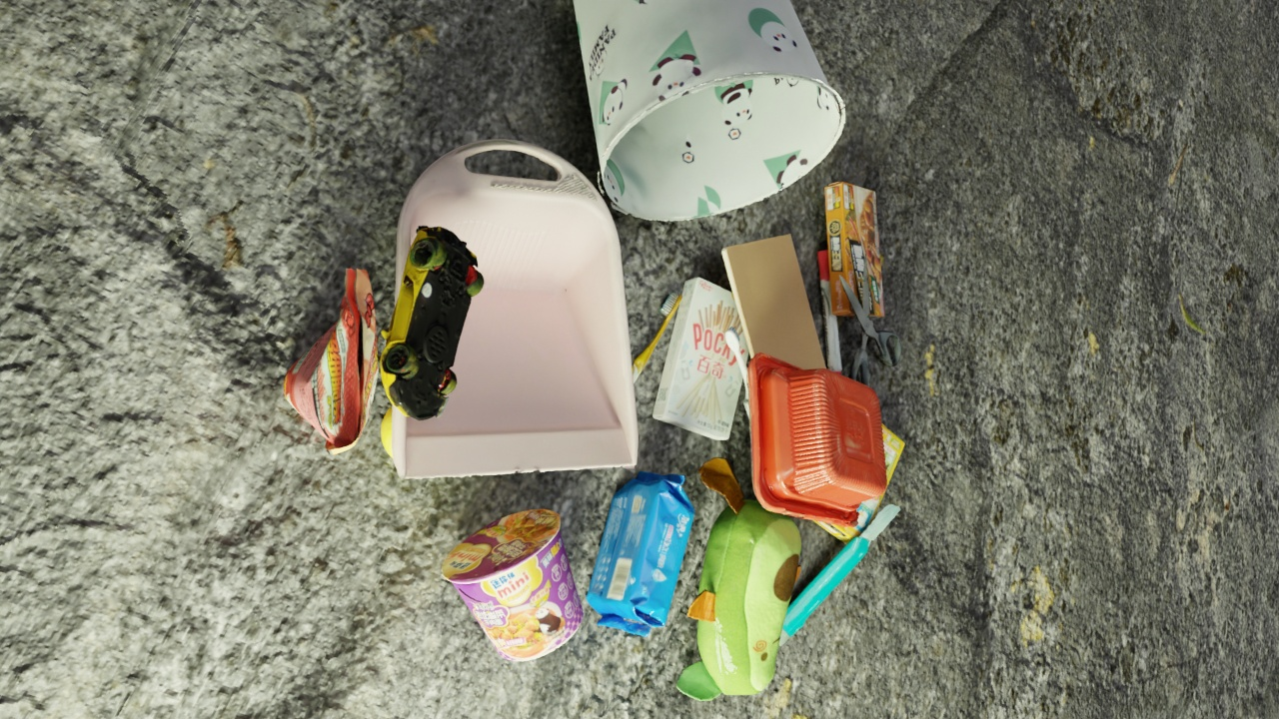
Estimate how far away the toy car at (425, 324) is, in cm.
71.4
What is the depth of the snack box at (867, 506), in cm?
105.1
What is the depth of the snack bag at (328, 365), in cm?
70.4
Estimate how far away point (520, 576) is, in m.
0.77
